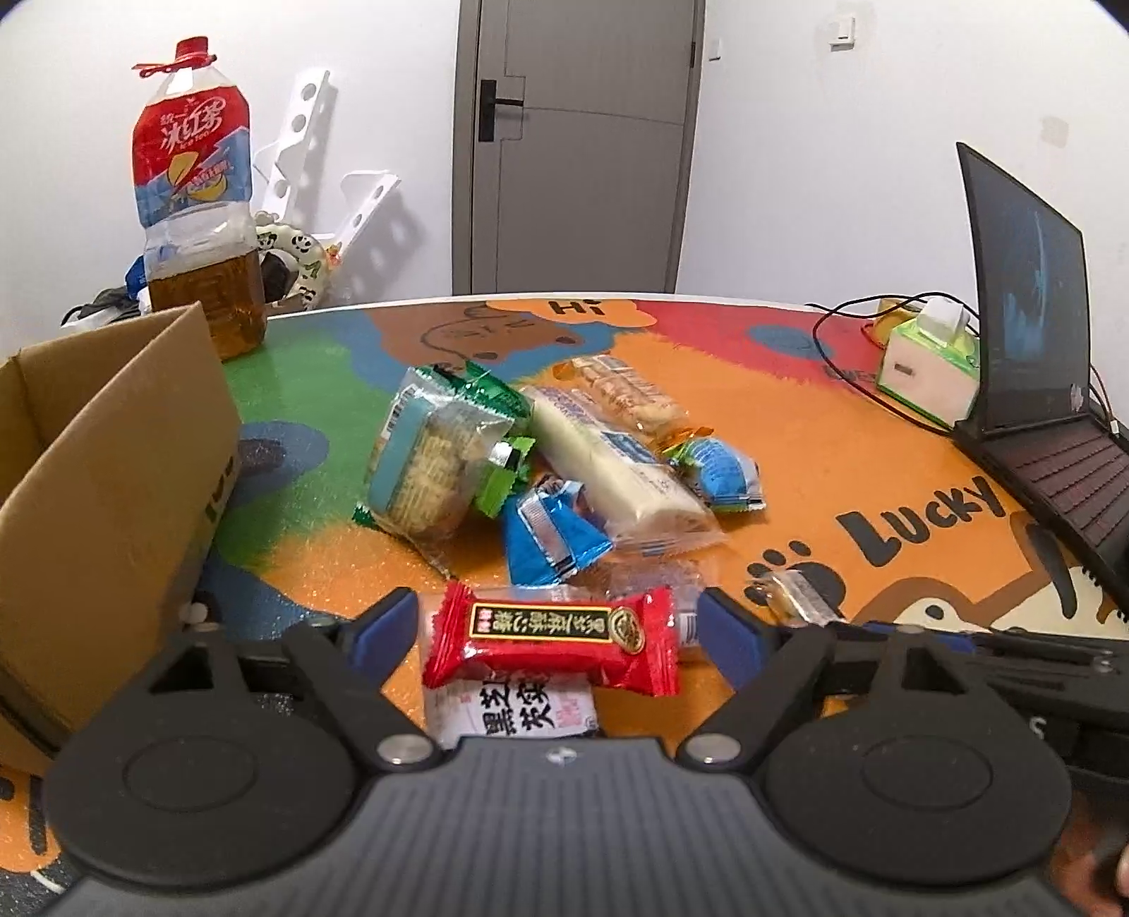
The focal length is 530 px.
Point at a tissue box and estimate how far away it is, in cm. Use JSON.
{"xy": [928, 367], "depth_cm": 35.1}
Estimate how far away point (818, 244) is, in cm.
112.6
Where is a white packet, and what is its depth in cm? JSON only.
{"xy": [509, 713], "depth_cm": 13.0}
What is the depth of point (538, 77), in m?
1.407
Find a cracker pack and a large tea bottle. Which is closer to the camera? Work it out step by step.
Cracker pack: pixel (431, 459), depth: about 19.6 cm
Large tea bottle: pixel (198, 233), depth: about 30.8 cm
Compare the depths: 19.6 < 30.8
Closer to the camera: cracker pack
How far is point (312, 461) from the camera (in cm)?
26.9
